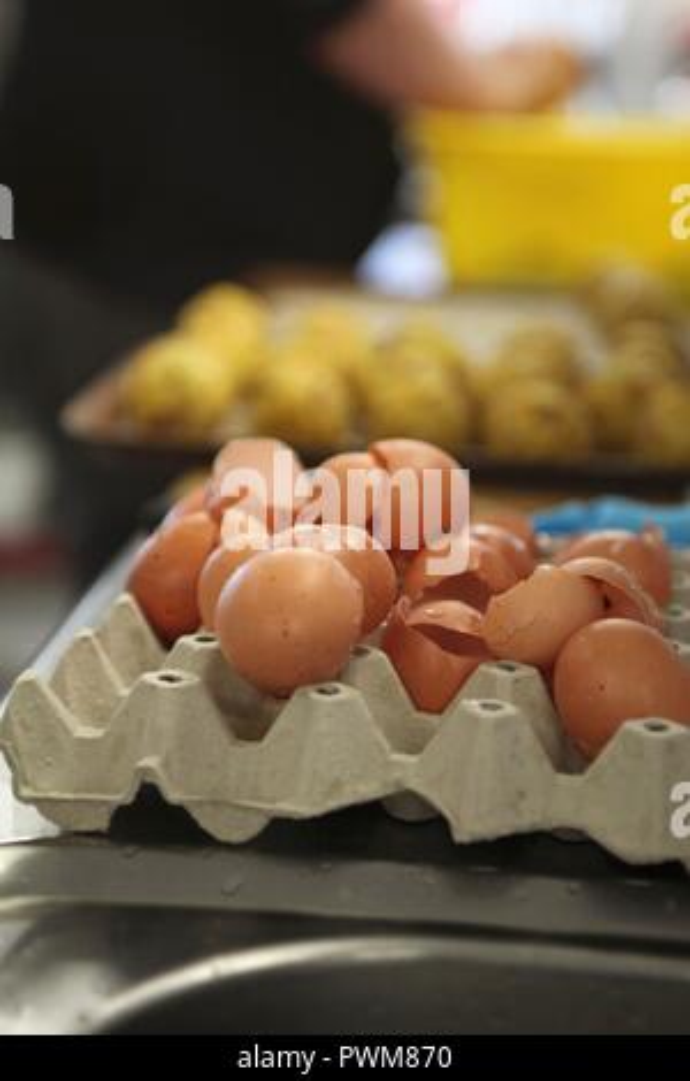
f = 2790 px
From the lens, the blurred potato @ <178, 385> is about 139 centimeters away.
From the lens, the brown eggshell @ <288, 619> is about 88 centimeters away.
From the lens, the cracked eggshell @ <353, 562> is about 91 centimeters away.
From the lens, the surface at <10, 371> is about 204 centimeters away.
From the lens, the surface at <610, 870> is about 88 centimeters away.
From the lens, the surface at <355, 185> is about 195 centimeters away.
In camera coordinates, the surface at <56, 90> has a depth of 186 centimeters.
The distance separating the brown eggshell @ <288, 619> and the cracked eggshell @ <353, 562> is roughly 4 centimeters.
